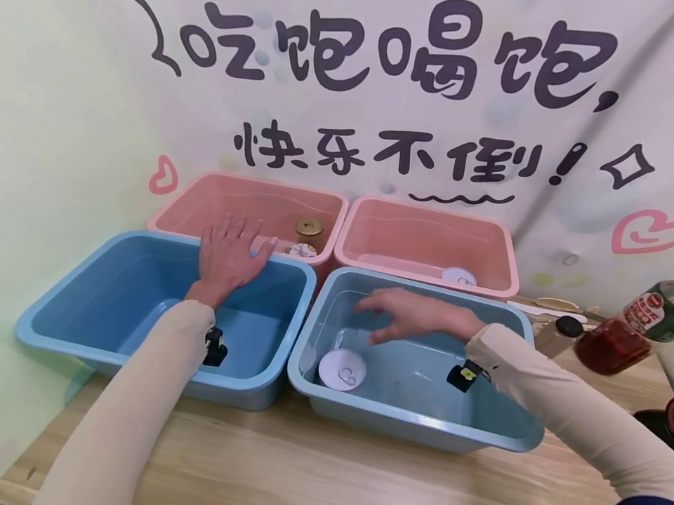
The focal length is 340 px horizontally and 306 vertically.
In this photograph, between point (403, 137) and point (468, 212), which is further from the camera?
point (468, 212)

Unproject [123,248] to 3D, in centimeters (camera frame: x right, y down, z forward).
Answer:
(-32.0, -0.6, 53.6)

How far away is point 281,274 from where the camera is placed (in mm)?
566

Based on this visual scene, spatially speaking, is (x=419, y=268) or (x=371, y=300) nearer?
(x=371, y=300)

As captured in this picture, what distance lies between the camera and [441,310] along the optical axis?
0.395 meters

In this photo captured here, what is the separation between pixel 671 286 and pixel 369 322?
49.7 cm

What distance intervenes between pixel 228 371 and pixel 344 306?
1.010 ft

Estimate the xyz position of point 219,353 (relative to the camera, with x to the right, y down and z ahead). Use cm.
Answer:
(-15.3, 14.6, 45.3)

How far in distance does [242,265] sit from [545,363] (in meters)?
0.414

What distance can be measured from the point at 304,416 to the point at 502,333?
36.2 cm

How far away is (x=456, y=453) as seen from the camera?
20.13 inches

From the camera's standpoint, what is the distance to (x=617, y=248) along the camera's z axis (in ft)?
1.948

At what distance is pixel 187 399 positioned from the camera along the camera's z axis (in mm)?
563

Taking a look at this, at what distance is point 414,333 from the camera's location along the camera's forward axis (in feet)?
1.338

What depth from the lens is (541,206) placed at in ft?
1.959

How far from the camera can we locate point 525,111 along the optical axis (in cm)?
49.1

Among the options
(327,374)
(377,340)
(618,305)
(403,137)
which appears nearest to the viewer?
(377,340)

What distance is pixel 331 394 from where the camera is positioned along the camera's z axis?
15.85 inches

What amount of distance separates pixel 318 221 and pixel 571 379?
49.6cm

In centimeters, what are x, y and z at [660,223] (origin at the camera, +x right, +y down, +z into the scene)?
(55.9, -5.5, 53.4)

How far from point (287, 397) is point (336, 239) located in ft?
1.010

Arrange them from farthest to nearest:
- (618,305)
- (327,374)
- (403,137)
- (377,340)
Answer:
1. (618,305)
2. (403,137)
3. (327,374)
4. (377,340)

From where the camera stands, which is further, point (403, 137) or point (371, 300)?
point (403, 137)
